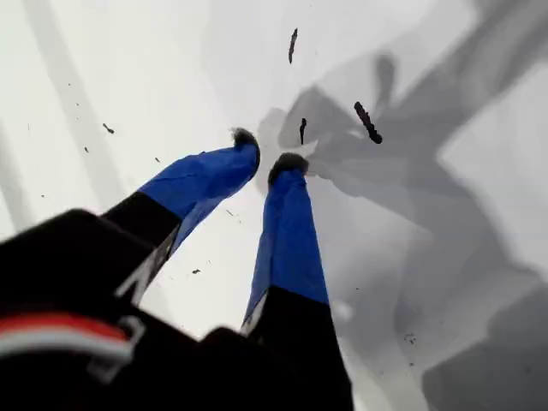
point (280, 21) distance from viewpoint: 16 cm
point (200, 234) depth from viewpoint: 22 cm
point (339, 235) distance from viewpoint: 17 cm
